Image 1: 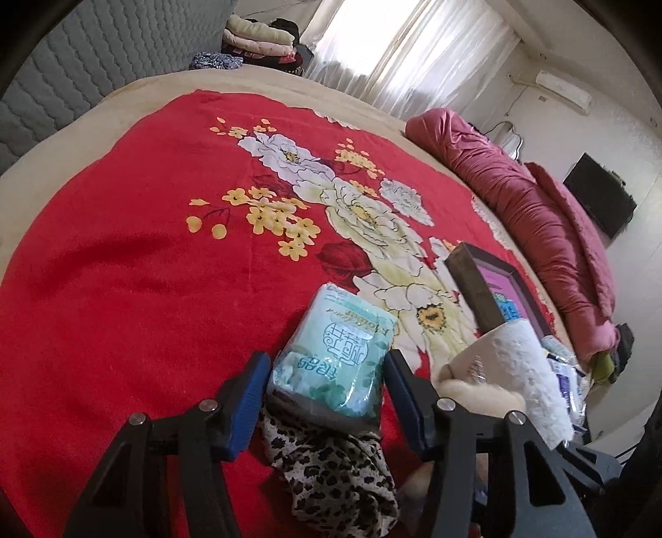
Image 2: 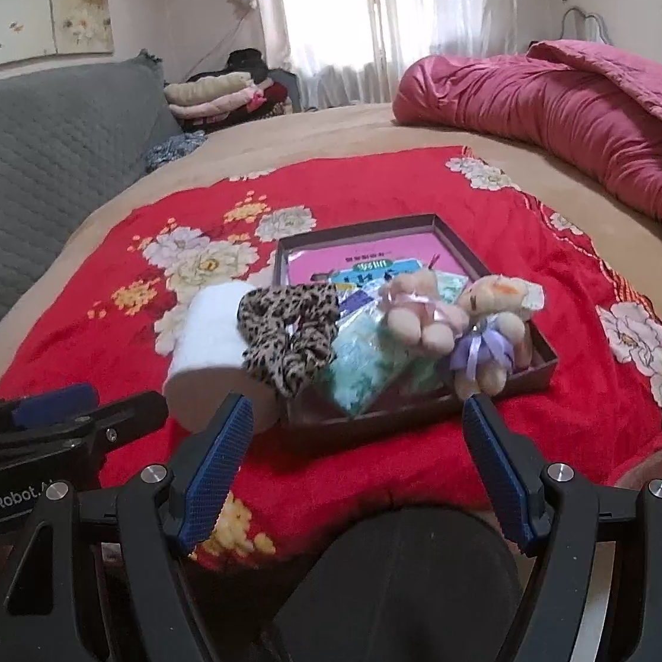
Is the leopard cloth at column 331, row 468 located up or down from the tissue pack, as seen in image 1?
down
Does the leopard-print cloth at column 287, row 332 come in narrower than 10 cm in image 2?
yes
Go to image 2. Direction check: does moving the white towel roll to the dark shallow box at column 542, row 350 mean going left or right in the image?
right
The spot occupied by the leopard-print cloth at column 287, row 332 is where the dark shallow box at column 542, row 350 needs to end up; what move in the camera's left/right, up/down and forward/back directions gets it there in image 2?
left by 21.1 cm; up by 1.9 cm; back by 2.2 cm
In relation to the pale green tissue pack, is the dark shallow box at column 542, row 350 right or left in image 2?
right
